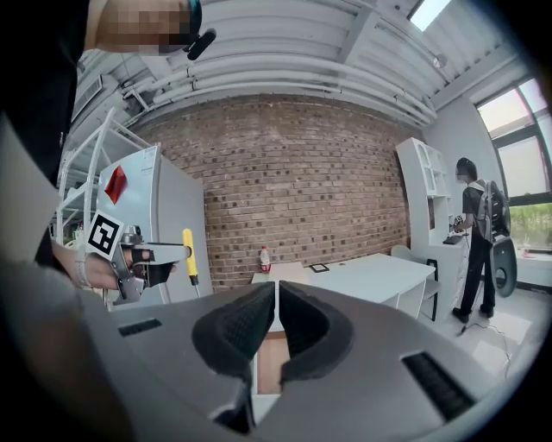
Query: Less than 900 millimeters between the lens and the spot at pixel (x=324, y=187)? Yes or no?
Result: No.
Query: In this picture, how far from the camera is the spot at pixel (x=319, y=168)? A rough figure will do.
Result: About 1115 millimeters.
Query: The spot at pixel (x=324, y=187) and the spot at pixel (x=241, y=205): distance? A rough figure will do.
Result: About 744 millimeters.
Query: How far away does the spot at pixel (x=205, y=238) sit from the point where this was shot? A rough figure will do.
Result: About 1020 millimeters.
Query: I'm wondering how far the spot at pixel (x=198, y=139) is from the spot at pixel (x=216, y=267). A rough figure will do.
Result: About 1206 millimeters.
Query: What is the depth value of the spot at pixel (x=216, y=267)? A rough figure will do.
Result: About 1016 millimeters.
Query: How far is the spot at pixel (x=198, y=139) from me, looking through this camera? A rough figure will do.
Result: About 1046 millimeters.
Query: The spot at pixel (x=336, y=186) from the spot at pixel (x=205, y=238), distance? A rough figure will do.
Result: About 1249 millimeters.
